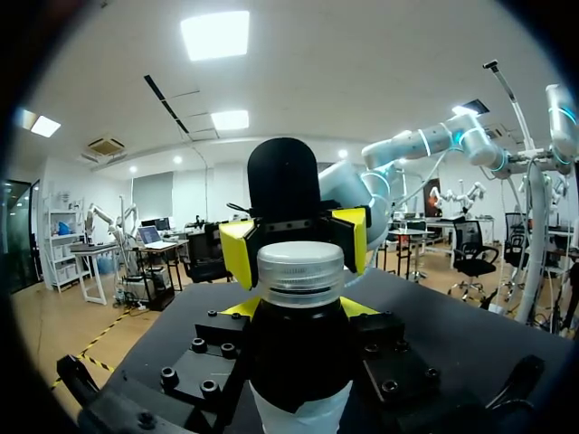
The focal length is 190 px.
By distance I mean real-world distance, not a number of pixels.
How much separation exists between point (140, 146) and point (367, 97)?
4390 millimetres

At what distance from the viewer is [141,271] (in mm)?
2039

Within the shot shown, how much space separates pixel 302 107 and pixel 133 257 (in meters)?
3.27

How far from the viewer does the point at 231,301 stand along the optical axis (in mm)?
459

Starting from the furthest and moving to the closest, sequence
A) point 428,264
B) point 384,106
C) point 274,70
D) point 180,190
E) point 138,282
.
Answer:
1. point 180,190
2. point 428,264
3. point 384,106
4. point 138,282
5. point 274,70

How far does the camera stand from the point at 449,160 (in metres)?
4.07

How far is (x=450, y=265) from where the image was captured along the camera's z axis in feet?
8.69

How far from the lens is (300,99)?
2.23 meters

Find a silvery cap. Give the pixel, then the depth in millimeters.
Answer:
[301, 269], 77 millimeters

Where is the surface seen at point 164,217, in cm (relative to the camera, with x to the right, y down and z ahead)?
(-369.3, -17.3, 445.2)

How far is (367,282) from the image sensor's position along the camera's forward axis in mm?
545

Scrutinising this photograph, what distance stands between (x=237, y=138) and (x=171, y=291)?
301.7cm

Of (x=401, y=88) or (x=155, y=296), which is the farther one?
(x=155, y=296)

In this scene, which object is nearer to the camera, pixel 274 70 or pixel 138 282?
pixel 274 70

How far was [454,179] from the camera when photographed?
4.03m

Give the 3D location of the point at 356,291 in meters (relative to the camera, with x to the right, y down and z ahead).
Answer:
(0.167, 0.187, 0.487)

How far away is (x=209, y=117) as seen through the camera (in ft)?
8.06

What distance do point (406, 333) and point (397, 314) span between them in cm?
7.5
